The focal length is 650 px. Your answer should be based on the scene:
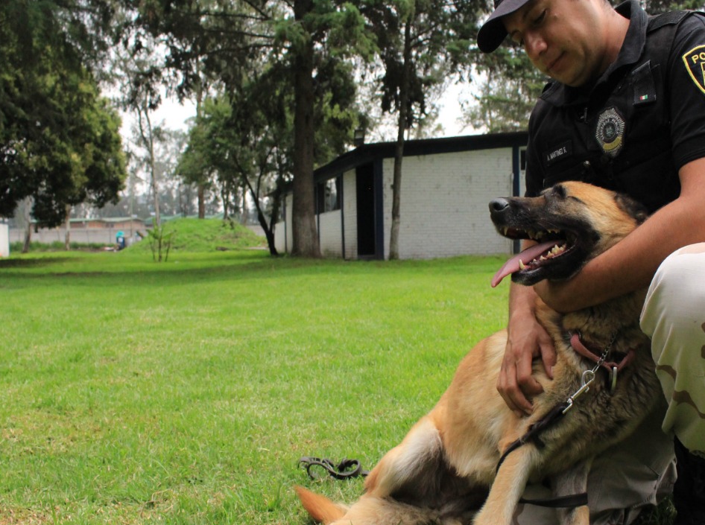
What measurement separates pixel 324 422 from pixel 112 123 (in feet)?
99.2

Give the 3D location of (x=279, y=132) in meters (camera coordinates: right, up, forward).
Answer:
(-3.23, 5.80, 29.33)

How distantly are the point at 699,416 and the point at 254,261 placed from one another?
70.7 ft

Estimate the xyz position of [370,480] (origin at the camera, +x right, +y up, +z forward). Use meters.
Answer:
(0.07, -0.86, 2.53)

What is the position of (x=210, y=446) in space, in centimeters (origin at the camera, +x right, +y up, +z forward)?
(-74, -97, 341)

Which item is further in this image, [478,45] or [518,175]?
[518,175]

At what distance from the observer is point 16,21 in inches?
649

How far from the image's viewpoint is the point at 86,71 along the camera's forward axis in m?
19.0

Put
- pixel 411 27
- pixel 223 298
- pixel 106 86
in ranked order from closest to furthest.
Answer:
pixel 223 298 < pixel 411 27 < pixel 106 86

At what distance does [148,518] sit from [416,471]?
1068 millimetres

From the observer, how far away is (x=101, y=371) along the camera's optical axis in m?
5.51

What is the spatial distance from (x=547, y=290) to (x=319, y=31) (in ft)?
52.1

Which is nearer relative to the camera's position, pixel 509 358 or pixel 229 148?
pixel 509 358

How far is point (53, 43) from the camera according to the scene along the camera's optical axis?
1725cm

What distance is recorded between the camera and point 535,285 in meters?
2.19

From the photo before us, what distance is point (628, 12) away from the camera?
2255 millimetres

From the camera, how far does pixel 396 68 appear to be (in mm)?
20112

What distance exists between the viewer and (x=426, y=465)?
2.41 meters

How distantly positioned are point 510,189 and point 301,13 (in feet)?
28.1

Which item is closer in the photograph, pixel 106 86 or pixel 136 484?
pixel 136 484

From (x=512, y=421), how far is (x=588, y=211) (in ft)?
2.32

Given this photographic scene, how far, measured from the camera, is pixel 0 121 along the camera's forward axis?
17.9 meters

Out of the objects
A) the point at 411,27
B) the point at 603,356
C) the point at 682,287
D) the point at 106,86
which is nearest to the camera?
the point at 682,287
